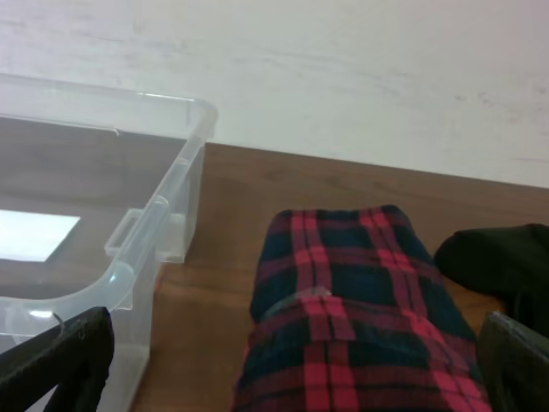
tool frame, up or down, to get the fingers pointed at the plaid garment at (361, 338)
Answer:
down
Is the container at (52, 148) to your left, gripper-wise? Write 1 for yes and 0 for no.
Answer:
1
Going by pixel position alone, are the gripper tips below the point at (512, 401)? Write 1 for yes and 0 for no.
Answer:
0
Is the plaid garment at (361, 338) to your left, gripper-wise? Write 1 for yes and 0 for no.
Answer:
0
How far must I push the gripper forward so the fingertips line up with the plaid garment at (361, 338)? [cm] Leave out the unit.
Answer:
10.3
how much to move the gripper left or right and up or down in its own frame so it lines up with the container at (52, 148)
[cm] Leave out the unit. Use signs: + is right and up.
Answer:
(-23.8, -2.8)
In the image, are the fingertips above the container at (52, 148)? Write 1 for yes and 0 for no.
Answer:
0
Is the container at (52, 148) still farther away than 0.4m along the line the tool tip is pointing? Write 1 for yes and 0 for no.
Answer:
0
